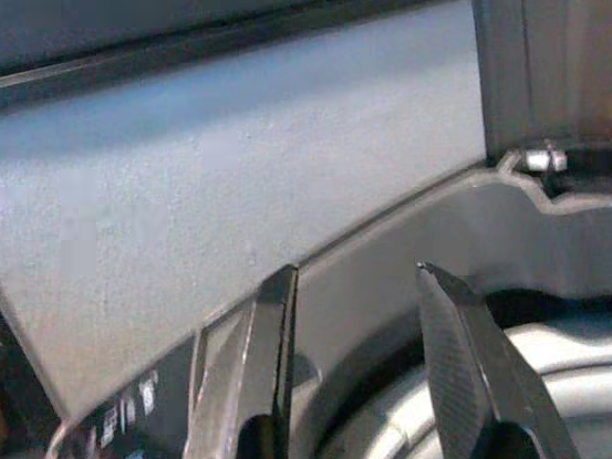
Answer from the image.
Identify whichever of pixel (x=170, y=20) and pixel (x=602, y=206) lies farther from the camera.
Pixel (x=170, y=20) is deeper.
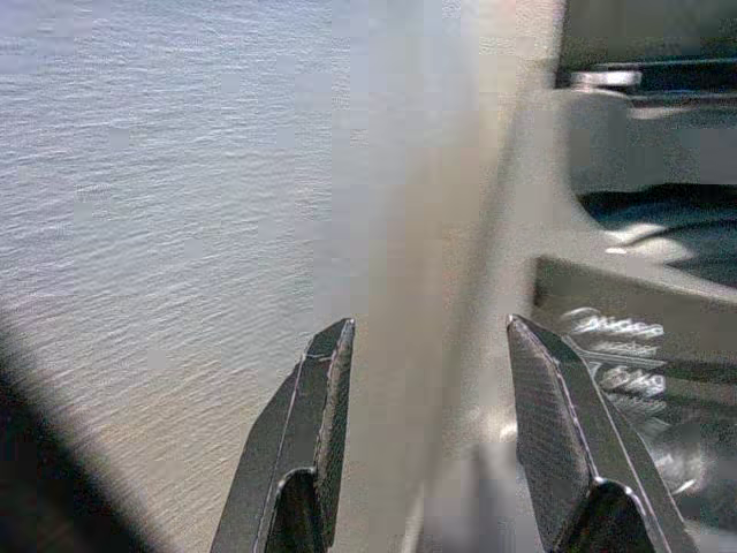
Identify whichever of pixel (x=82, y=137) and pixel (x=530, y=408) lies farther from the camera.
Pixel (x=82, y=137) is deeper.
